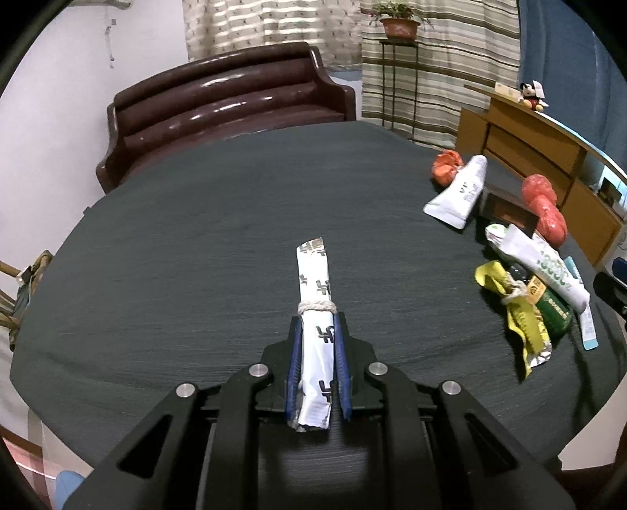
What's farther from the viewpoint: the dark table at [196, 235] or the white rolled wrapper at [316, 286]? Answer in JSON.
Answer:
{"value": "dark table"}
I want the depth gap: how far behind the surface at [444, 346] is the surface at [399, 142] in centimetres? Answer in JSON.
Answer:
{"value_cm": 23.3}
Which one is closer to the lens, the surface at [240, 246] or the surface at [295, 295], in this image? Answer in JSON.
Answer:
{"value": "surface at [295, 295]"}
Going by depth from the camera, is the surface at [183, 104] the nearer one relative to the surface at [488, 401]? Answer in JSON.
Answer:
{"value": false}
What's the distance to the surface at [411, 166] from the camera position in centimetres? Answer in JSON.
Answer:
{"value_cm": 27.3}
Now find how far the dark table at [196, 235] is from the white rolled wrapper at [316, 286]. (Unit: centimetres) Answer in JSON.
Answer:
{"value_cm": 13.7}
